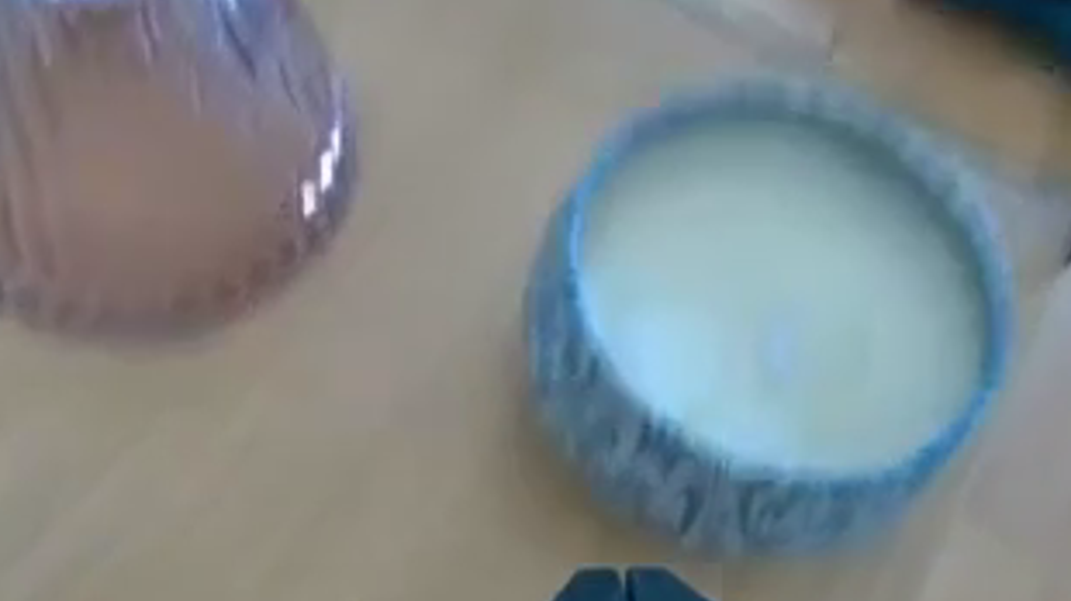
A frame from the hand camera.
Input: Determine whether the blue patterned bowl seen at (x=713, y=499) is narrower than 0.14 m.
Output: Yes
